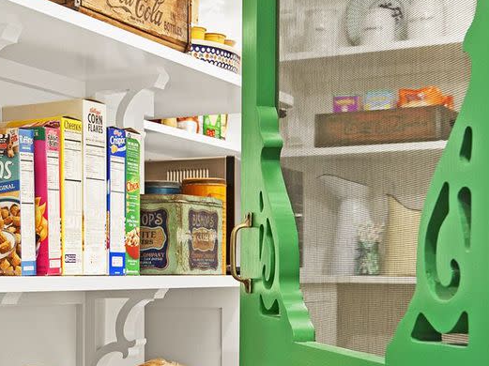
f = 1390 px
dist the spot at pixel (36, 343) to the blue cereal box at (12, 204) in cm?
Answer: around 52 centimetres
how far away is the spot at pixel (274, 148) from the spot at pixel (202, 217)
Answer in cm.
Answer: around 121 centimetres
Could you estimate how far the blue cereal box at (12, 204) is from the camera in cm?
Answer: around 213 centimetres
